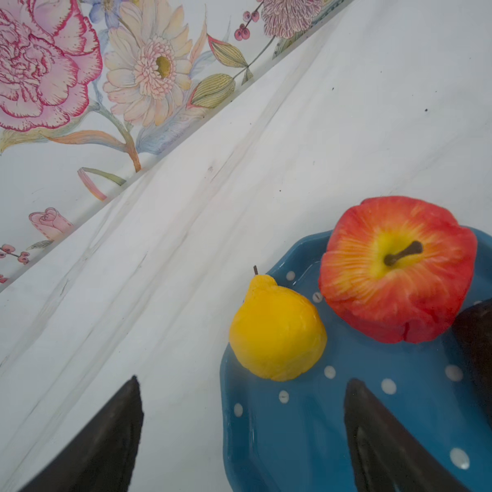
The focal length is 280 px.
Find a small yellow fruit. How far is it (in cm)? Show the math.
Position in the image: (278, 333)
Opposite edges: (238, 310), (318, 359)
Apparent span = sqrt((318 - 238)^2 + (359 - 310)^2) = 94 px
Physical span ≈ 5.1 cm
Distance = focal length * physical span / apparent span = 280 * 5.1 / 94 = 15.2 cm
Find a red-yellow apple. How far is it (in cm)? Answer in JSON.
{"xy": [401, 253], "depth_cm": 11.5}
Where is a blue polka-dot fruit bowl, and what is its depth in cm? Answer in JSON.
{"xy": [284, 429], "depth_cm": 16.7}
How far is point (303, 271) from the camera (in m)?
0.201
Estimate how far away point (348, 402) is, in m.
0.093
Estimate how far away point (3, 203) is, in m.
0.378
